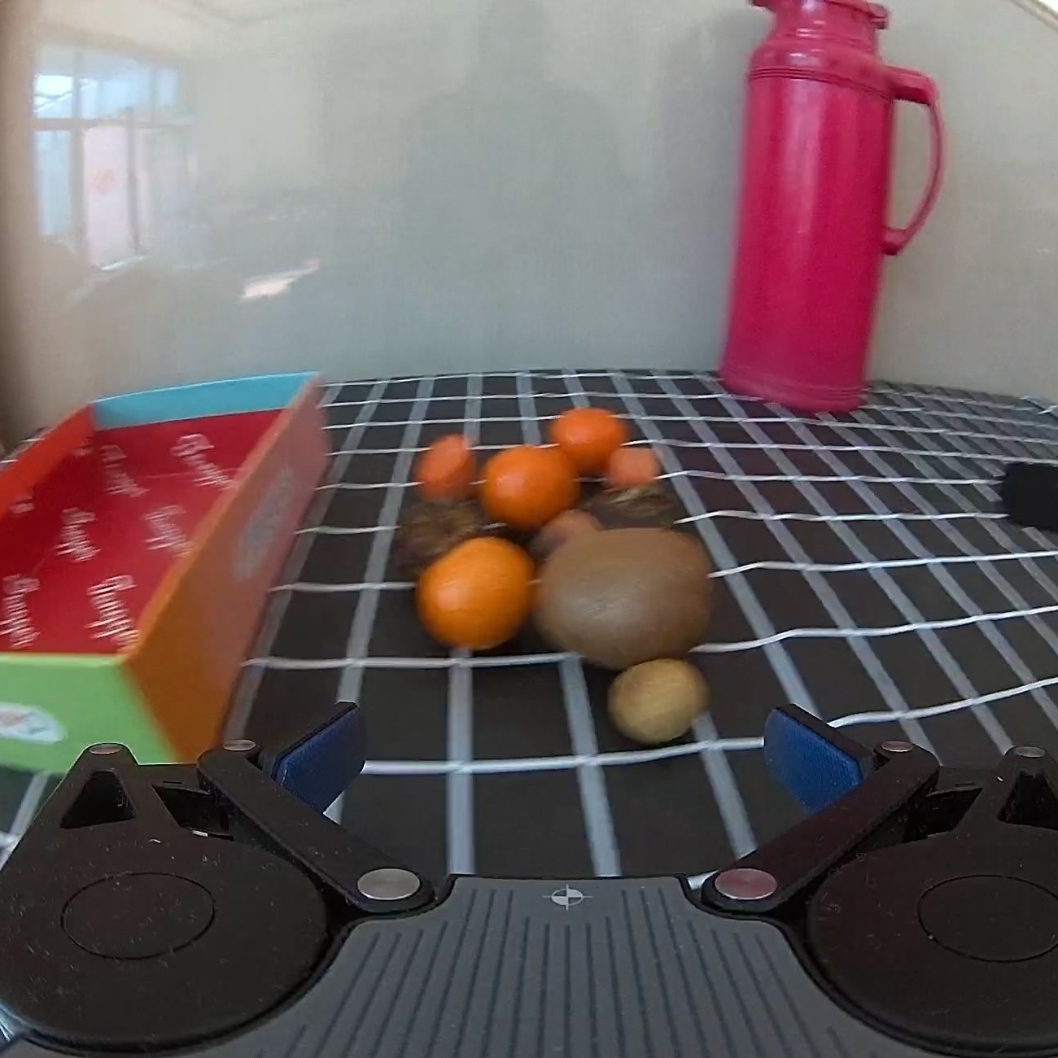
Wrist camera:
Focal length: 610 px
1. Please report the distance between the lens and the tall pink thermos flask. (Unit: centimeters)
Around 37.5 cm.
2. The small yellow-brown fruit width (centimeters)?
I'd estimate 3.2 cm.
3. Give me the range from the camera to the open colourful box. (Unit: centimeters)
It's 24.7 cm away.
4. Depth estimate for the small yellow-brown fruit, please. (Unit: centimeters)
Roughly 18.1 cm from the viewpoint.
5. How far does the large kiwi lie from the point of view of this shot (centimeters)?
Looks like 19.1 cm.
